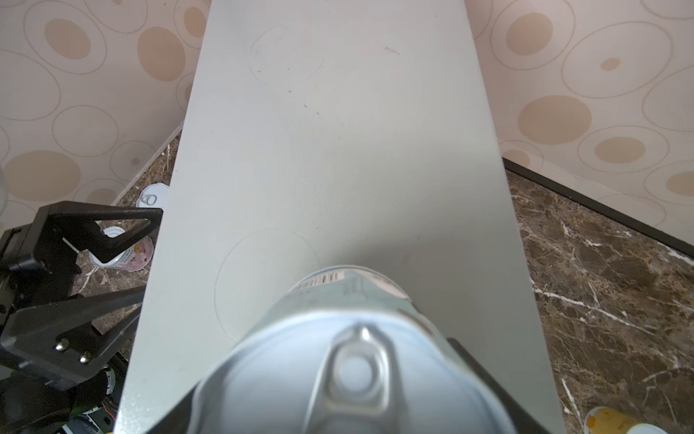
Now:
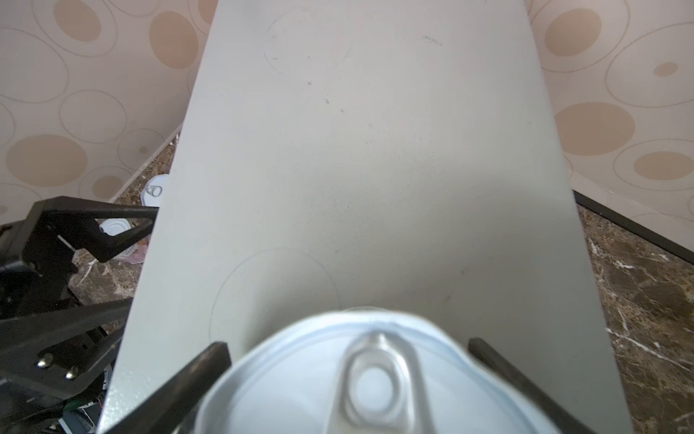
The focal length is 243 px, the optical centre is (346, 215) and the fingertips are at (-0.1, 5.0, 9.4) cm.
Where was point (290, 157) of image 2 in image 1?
[276, 154]
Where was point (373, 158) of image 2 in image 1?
[344, 151]
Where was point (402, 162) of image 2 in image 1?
[368, 152]
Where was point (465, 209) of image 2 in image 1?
[420, 188]
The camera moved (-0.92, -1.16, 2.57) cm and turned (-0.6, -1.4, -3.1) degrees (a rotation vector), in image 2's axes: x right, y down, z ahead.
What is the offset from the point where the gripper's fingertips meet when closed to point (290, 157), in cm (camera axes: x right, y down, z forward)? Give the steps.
Match in image 1: (276, 154)
Lens distortion: small
Without the rotation = (276, 154) rotated by (0.6, 1.4, 3.1) degrees = (286, 148)
Disparity in y = 148 - 157 = -9 px, too small to triangulate
Estimated depth ≈ 13.5 cm
Right of the camera ≈ -3.1 cm
Down from the camera ≈ -3.0 cm
From the fingertips = (right, down, depth) - fingertips = (-3.1, -3.0, 13.5) - (-0.1, 5.0, 9.4) = (-3.0, -8.0, 4.1) cm
Between the fingers? no
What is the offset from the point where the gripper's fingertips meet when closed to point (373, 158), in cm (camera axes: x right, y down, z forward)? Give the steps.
Match in image 1: (344, 151)
Lens distortion: small
Without the rotation = (344, 151) rotated by (0.6, 1.4, 3.1) degrees = (353, 148)
Disparity in x = 353 - 373 = -20 px
Pixels from centre = 353 - 346 = 7 px
Depth = (focal length · move right - pixels from centre · move ahead) / disparity = (243 · (-0.92) - 7 · 2.57) / (-20) = (-223.56 - 17.99) / (-20) = -241.55 / (-20) = 12.1 cm
Right of the camera ≈ 1.3 cm
Down from the camera ≈ -2.6 cm
From the fingertips = (right, down, depth) - fingertips = (1.3, -2.6, 12.1) - (-0.1, 5.0, 9.4) = (1.4, -7.6, 2.7) cm
Between the fingers? no
